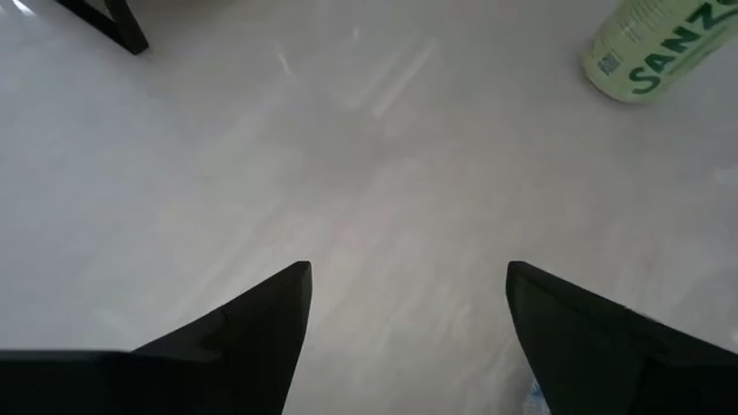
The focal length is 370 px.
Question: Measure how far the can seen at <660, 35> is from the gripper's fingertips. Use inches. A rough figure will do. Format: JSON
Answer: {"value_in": 9}

